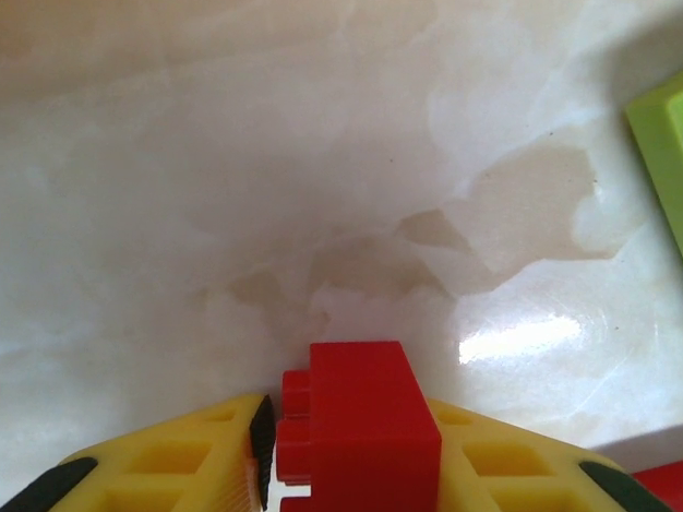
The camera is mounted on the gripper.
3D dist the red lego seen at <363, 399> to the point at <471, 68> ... 6.2 centimetres.
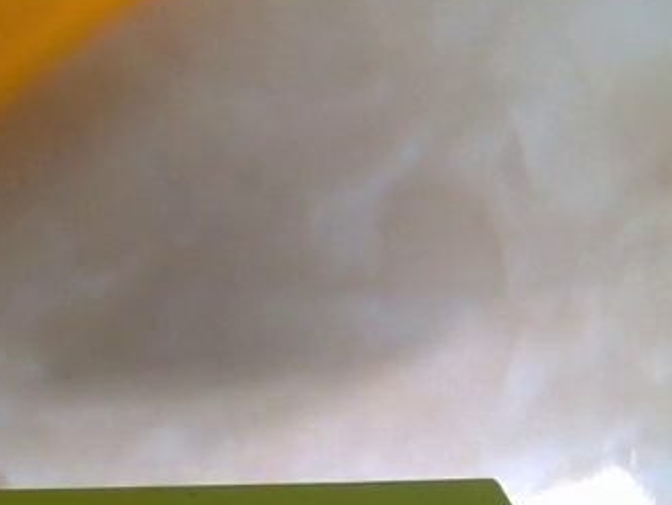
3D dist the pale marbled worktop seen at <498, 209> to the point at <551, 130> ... 1.6 centimetres.
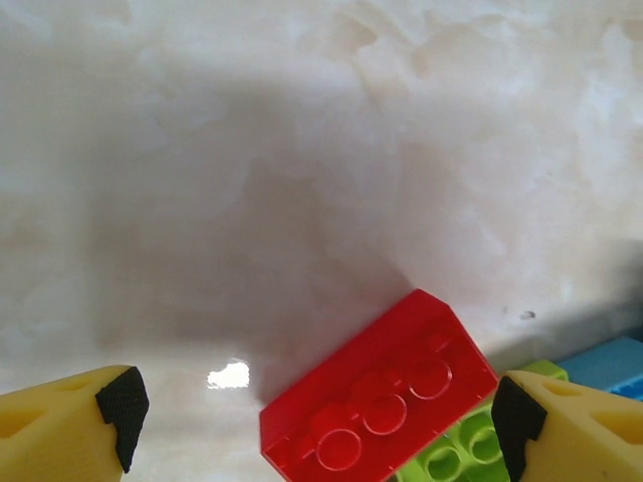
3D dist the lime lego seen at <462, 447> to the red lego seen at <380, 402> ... 4.1 centimetres.
